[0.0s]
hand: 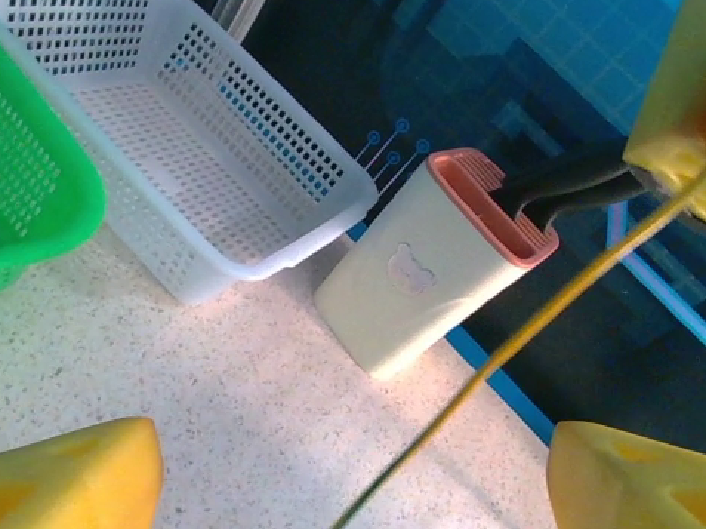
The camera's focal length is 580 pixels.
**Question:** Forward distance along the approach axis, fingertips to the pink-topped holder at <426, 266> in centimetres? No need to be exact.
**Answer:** 38 cm

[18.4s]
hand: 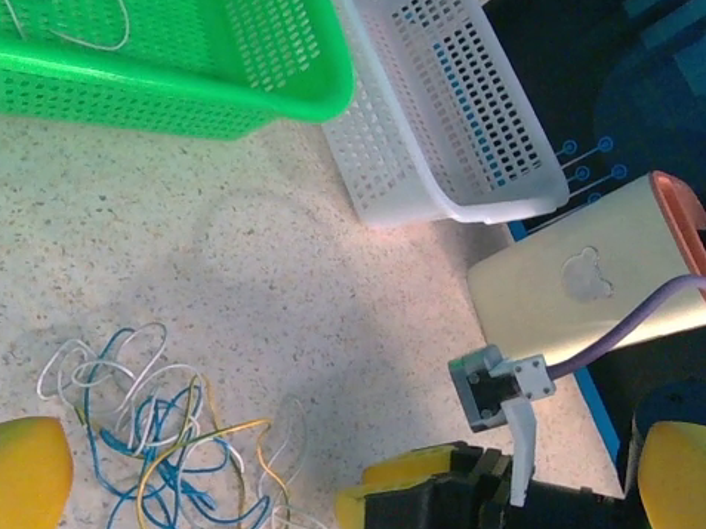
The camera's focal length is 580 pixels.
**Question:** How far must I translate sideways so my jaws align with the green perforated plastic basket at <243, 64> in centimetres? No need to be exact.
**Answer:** Left: 9 cm

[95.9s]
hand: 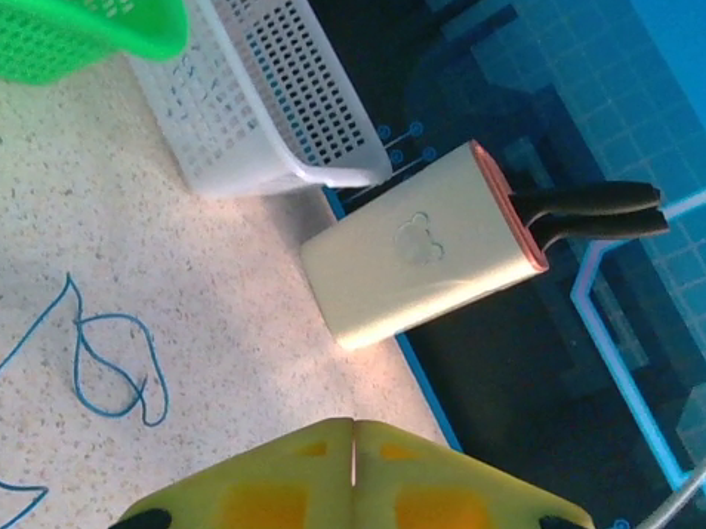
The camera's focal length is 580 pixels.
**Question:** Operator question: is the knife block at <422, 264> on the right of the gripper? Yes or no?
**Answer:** Yes

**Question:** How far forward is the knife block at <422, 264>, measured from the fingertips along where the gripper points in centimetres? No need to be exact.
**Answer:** 39 cm

